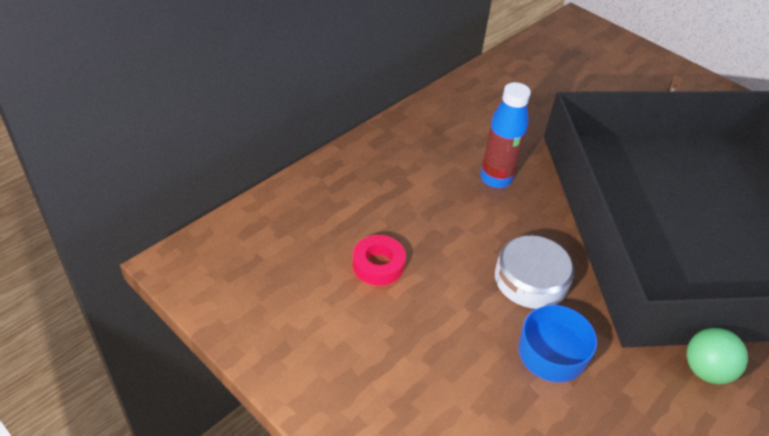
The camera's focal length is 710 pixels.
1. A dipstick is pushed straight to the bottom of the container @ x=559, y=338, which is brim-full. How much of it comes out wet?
1 inch.
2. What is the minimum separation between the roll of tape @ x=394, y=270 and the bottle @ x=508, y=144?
7 inches.
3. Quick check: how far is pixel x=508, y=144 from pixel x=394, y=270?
9 inches.
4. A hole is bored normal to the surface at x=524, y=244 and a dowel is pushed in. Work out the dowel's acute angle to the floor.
90 deg.
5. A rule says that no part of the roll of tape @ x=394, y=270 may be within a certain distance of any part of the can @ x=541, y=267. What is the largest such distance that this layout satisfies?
4 inches.
